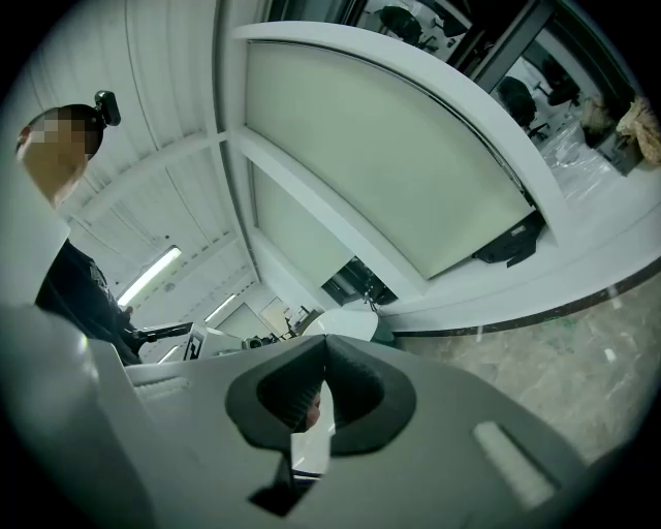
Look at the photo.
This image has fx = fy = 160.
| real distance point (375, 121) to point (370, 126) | 36 mm |
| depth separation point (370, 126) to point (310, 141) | 250 mm |
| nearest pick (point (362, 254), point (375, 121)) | point (375, 121) |
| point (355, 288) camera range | 1764 mm |
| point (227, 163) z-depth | 1433 mm |
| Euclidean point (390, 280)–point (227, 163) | 2064 mm |
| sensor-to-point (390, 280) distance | 993 mm |
